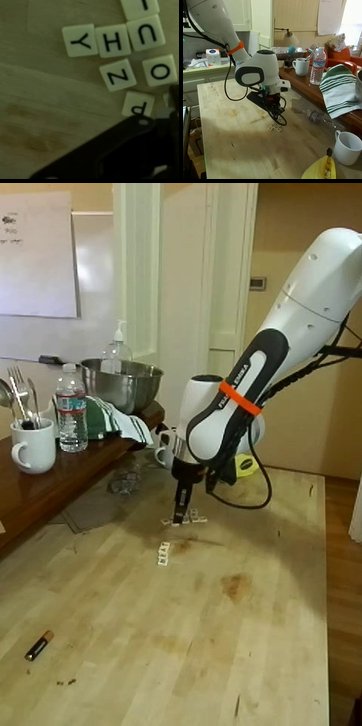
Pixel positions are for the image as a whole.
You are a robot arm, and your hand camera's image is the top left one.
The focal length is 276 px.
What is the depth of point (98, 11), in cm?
15.6
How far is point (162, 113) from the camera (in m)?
0.18
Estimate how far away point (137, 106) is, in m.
0.18
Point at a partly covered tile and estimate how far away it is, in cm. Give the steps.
Pixel: (138, 102)
Endpoints: (124, 102), (152, 108)
Span in pixels = √((152 - 124)² + (108 - 102)²) = 29 px
Real span ≈ 1.9 cm
Depth = focal length · real span / span in pixels = 276 · 1.9 / 29 = 18.1 cm
